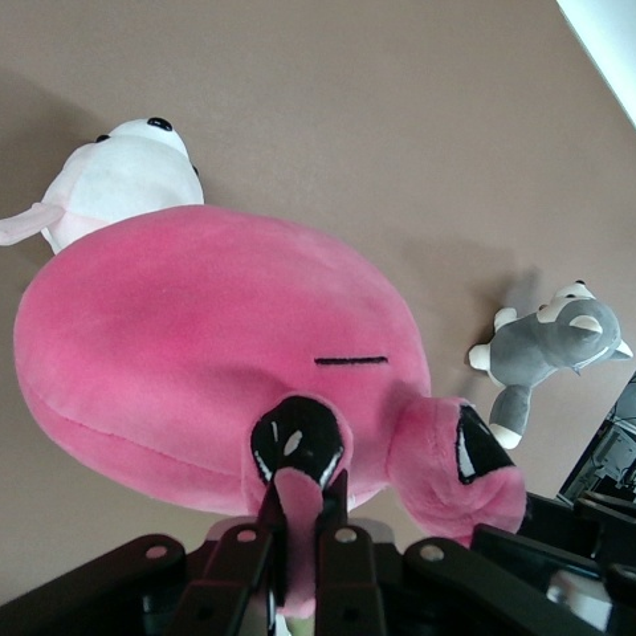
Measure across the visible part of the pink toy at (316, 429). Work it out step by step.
Real size ≈ 17.3 cm
Edges: (69, 247), (467, 540)
Apparent size = √((467 − 69)² + (540 − 247)²) = 494 px
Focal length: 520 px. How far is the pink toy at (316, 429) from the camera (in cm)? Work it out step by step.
Depth = focal length × real size / apparent size = 520 × 17.3 / 494 = 18.2 cm
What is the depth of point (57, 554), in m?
0.565
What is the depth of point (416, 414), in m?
0.188
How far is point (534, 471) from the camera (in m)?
1.063
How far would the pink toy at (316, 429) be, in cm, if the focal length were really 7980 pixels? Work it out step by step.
Depth = focal length × real size / apparent size = 7980 × 17.3 / 494 = 279.5 cm
